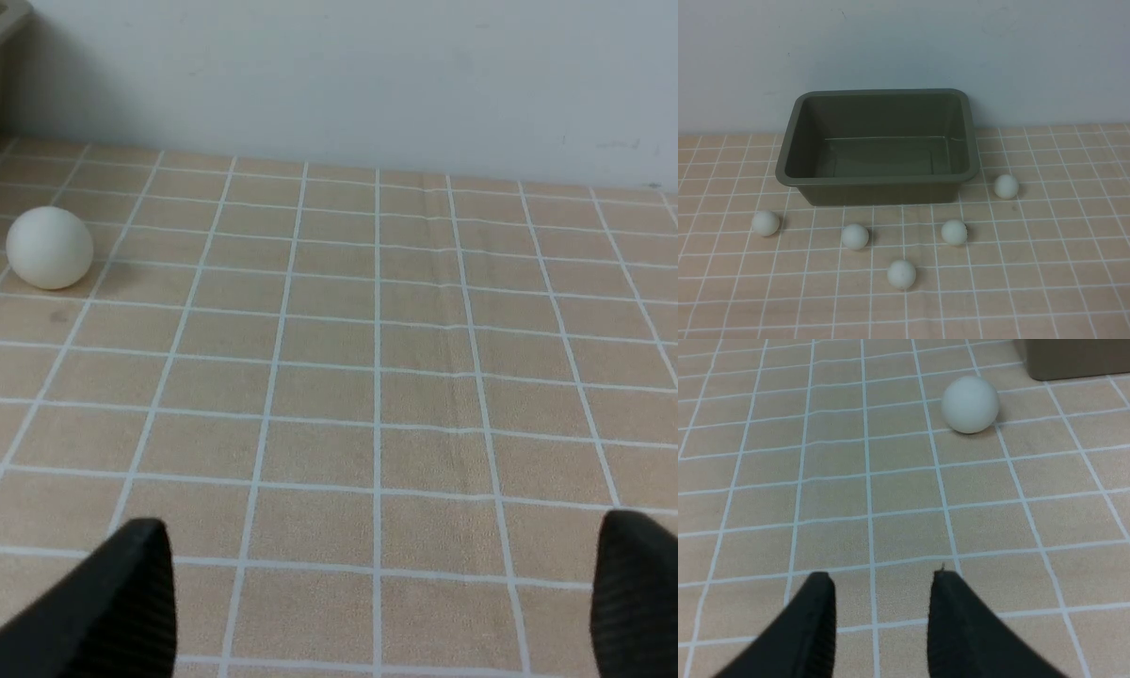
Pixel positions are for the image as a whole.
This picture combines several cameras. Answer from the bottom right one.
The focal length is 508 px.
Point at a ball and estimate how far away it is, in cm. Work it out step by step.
Position in the image: (969, 404)
Edge pixels: (970, 375), (970, 434)
Size in pixels = 434 - 375 = 59 px
True size ≈ 4.0 cm
Distance = focal length * true size / size in pixels = 508 * 4.0 / 59 = 34.4 cm
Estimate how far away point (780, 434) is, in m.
0.396
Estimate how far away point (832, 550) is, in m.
0.307
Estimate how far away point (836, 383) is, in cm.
43.8
